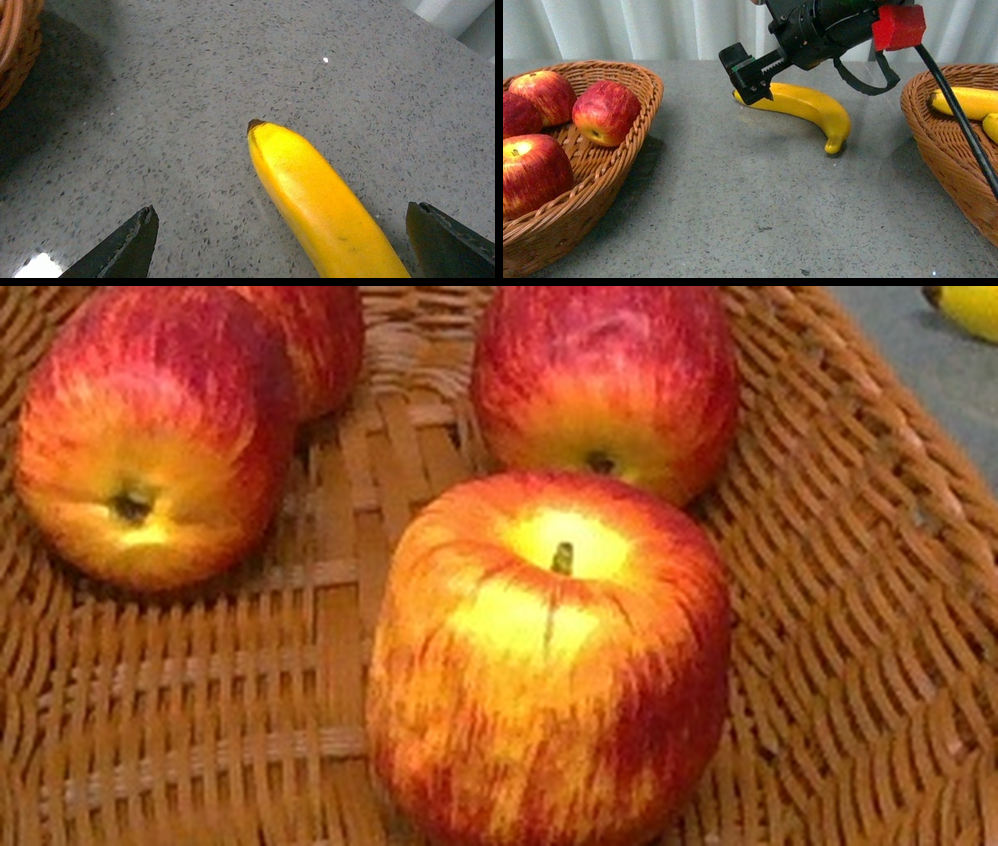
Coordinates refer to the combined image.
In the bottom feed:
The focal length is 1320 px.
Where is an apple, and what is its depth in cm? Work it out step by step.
Pixel: (544, 669)
Edge pixels: (372, 664), (730, 685)
Span in pixels = sqrt((730 - 372)**2 + (685 - 664)**2) = 359 px
Real span ~ 6.4 cm
Distance = focal length * real span / span in pixels = 1320 * 6.4 / 359 = 23.5 cm
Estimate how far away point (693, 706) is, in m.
0.23
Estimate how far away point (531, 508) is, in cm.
24.8
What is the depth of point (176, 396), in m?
0.29
